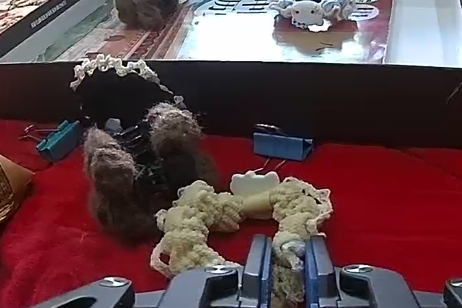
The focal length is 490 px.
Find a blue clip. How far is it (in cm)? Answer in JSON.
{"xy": [272, 141], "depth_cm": 22.4}
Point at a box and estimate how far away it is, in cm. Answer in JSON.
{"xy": [402, 74], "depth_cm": 20.1}
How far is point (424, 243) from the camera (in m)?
0.173
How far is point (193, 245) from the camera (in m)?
0.145
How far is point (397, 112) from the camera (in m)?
0.212
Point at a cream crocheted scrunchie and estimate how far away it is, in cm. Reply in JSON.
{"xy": [294, 203], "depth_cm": 16.3}
